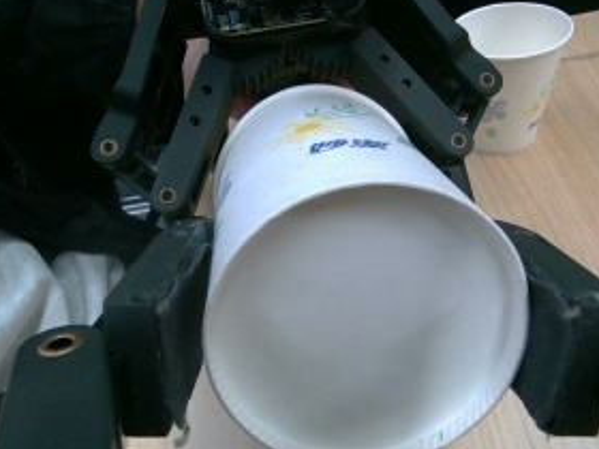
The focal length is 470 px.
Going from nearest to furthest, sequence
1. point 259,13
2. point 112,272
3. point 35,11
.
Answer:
point 259,13 → point 35,11 → point 112,272

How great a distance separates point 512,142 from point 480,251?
0.279 m

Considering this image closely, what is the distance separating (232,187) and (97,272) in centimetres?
28.5

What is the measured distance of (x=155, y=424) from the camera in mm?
69

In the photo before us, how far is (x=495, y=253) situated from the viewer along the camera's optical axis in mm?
71

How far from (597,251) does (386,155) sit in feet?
0.786

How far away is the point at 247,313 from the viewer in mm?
72

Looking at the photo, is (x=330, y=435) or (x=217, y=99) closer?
(x=330, y=435)

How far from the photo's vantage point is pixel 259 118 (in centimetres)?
10.9

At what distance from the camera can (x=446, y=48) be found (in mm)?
144

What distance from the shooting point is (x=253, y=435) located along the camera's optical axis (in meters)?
0.074

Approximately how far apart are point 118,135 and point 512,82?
23.7cm

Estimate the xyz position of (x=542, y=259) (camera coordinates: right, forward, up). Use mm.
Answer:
(41, 78, -6)

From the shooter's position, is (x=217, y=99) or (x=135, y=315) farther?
(x=217, y=99)

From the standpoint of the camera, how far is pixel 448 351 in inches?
2.98

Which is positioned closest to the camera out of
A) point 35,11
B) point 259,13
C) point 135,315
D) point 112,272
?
point 135,315

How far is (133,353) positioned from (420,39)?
0.131 m

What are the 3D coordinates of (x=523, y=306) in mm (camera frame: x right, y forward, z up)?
(36, 73, -13)

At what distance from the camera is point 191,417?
243 mm

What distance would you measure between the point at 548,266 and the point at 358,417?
0.133 feet

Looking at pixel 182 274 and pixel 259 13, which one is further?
pixel 259 13

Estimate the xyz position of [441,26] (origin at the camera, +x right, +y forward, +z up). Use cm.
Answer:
(4.4, 14.2, 6.1)

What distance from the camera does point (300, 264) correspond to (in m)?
0.071
